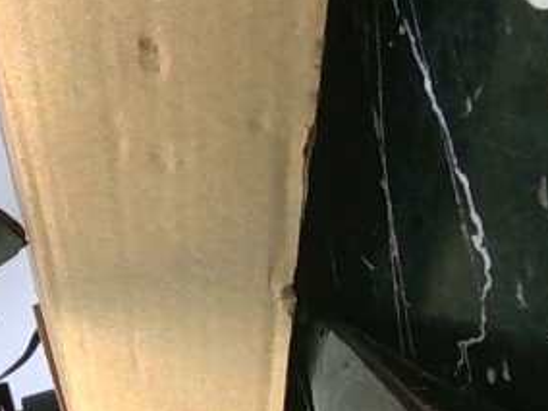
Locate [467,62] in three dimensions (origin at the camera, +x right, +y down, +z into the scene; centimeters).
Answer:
(2.3, -1.7, 9.6)

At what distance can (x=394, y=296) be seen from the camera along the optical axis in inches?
4.96

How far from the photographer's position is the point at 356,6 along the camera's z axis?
0.117m

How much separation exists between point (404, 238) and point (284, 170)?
0.022 m

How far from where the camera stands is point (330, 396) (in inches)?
5.32

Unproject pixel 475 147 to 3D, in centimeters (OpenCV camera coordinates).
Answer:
(2.4, -0.7, 9.9)

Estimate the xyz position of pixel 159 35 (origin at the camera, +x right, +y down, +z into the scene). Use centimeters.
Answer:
(-1.6, -2.3, 10.1)

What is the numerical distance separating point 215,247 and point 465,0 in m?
0.055

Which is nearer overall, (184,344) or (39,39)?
(39,39)

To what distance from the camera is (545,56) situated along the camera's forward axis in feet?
0.277

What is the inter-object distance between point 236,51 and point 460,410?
0.179 feet

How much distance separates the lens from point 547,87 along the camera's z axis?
85 millimetres

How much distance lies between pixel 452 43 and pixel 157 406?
0.099 m

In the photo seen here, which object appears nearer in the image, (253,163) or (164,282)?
(253,163)

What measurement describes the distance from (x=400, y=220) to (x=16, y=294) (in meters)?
0.709

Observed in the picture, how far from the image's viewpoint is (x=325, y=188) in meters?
0.141

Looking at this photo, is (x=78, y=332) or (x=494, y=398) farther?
(x=78, y=332)

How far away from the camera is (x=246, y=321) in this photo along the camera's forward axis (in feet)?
0.447

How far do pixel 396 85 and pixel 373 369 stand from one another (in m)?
0.042

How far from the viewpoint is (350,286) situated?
140mm

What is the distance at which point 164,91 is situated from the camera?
0.351 ft
